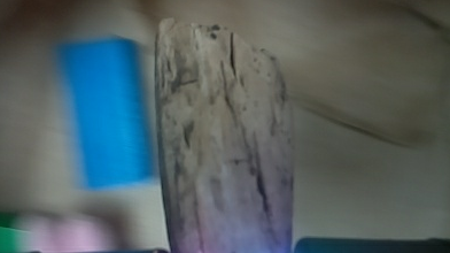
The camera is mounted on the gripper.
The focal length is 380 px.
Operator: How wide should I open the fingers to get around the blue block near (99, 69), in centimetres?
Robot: About 2.8 centimetres
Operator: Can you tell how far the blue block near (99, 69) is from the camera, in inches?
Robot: About 5.9 inches
